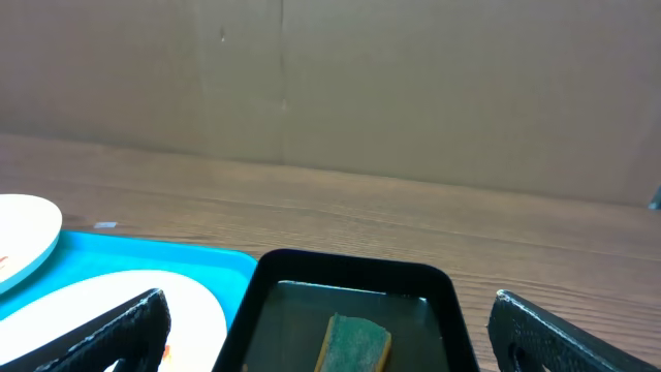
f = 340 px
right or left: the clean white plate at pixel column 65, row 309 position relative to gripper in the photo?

left

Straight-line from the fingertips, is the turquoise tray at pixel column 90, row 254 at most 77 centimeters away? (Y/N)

Y

